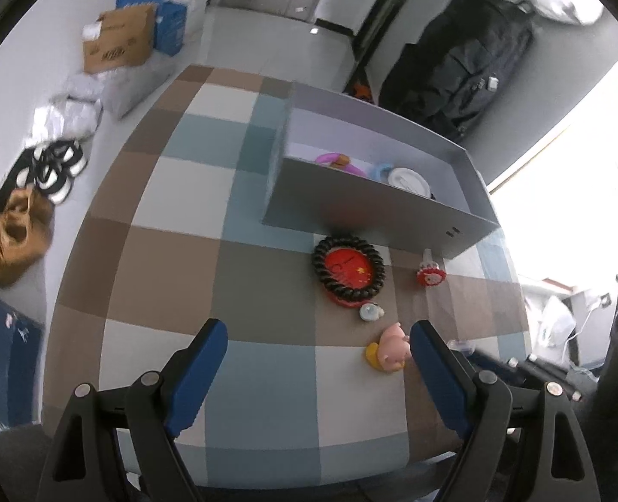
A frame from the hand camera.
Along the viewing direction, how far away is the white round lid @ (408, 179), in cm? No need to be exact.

22 cm

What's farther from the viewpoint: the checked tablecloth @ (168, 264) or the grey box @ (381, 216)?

The grey box

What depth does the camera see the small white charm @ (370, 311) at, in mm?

165 mm

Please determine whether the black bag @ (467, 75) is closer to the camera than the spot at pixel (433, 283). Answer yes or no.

No

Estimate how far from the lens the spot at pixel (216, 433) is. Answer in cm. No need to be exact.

11 cm

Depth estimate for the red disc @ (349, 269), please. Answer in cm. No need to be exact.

18 cm

